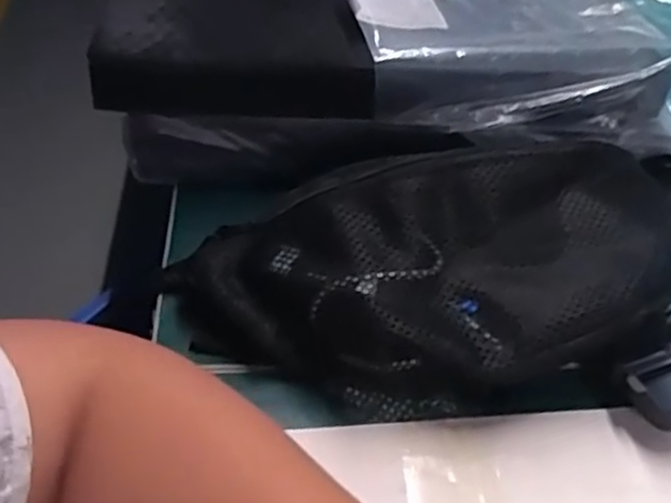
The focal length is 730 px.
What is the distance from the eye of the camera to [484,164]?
38.6cm

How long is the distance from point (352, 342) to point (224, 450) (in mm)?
104

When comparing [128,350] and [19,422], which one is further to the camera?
[128,350]

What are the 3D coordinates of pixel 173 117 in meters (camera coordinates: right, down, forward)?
(-0.096, -0.079, 0.433)

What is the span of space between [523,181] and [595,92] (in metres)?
0.098

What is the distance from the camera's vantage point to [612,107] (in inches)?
17.61

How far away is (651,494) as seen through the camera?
0.344 m

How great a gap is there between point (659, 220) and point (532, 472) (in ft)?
0.537

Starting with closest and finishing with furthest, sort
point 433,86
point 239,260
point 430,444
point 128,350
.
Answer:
point 128,350 → point 430,444 → point 239,260 → point 433,86

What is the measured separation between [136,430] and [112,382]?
0.071 feet

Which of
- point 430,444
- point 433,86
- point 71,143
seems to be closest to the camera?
point 430,444

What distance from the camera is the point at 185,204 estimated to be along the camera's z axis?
1.581 feet

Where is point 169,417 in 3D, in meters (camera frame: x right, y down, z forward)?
(-0.065, 0.065, 0.286)

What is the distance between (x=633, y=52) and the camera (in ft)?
1.435

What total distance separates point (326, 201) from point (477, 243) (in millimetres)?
82

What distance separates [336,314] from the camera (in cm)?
36.2

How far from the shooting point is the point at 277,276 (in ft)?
1.238

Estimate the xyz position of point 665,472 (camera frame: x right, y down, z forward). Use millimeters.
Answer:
(162, 108, 353)

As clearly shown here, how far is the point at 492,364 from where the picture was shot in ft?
1.124

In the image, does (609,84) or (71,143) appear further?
(71,143)

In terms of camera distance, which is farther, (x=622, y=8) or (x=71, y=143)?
(x=71, y=143)

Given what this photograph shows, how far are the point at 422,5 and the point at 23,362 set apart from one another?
331 millimetres

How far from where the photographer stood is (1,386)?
0.849 feet
